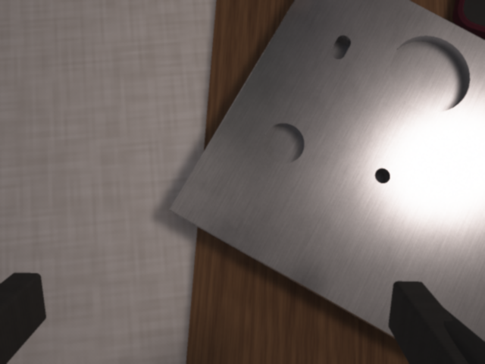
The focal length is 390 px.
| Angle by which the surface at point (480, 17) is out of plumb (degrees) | 90 |
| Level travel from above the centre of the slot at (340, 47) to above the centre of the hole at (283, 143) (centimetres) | 6 |
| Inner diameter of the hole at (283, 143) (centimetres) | 2 |
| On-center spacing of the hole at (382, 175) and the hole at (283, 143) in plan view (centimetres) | 5 |
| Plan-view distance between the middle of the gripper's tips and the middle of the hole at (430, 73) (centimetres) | 15 |
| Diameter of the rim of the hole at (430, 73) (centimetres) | 4 |
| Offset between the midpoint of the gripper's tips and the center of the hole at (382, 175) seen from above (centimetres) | 9 |
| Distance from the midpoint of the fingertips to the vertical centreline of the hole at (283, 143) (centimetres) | 7 |
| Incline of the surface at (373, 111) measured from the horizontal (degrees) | 0 |
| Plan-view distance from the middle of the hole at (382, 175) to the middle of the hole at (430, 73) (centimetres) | 6 |
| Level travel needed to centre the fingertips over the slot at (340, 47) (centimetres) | 13 |
